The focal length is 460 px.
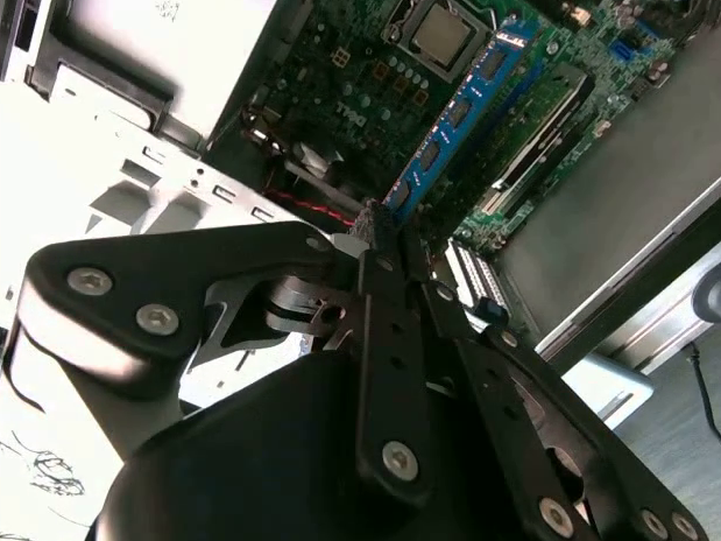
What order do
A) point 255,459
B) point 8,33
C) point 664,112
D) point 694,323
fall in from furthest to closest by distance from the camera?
point 694,323 → point 664,112 → point 8,33 → point 255,459

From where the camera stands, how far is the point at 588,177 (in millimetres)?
368

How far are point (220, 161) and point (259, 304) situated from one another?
0.519 feet

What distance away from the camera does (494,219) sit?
41.4 cm

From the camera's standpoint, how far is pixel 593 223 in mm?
339

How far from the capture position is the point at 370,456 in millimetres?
65

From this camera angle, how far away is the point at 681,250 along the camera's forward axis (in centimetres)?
25.5

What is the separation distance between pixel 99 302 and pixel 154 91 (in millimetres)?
179

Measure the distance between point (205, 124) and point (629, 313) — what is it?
0.858 ft

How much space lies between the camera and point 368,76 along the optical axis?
0.348 m

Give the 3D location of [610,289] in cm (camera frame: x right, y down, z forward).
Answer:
(14.7, 1.1, 27.2)

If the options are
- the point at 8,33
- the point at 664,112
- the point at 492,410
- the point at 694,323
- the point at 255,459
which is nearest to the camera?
the point at 255,459

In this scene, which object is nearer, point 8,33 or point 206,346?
point 206,346

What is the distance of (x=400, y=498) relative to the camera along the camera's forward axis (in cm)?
6.2

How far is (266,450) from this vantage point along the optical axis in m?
0.066

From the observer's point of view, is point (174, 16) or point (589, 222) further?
point (589, 222)

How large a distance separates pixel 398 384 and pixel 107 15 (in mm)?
217

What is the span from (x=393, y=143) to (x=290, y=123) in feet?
0.296

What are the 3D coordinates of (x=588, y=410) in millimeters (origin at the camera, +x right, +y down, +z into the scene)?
(53, 33, 107)

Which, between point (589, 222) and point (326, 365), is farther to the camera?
point (589, 222)

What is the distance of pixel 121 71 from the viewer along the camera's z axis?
21.2 cm

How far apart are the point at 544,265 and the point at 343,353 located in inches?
12.34

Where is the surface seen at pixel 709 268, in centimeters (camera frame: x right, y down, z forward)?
(35.1, -0.2, 46.4)
